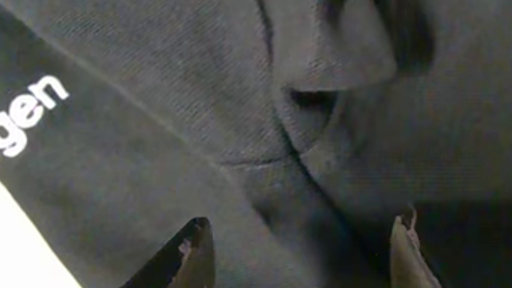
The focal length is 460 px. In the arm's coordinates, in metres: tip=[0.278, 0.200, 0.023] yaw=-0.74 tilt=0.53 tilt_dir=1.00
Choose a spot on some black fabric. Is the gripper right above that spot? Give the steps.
Black fabric: pixel (368, 24)
Where the gripper would land: (308, 227)
Offset right in the picture ≈ 0.014 m
Offset up in the picture ≈ 0.048 m
Picture right, in the arm's axes = (cos(yaw), sin(yaw)) = (cos(-0.74), sin(-0.74)) = (0.738, -0.674)
Picture up, in the arm's axes = (-sin(yaw), cos(yaw)) = (0.674, 0.738)
Move = offset right × picture right + offset up × picture up = 0.014 × (0.738, -0.674) + 0.048 × (0.674, 0.738) = (0.043, 0.026) m
New position = tip + move = (0.278, 0.200) + (0.043, 0.026) = (0.321, 0.226) m
Length of the move = √(0.043² + 0.026²) = 0.050 m
Lined up (within 0.02 m)? 0.050 ≥ 0.02, so no
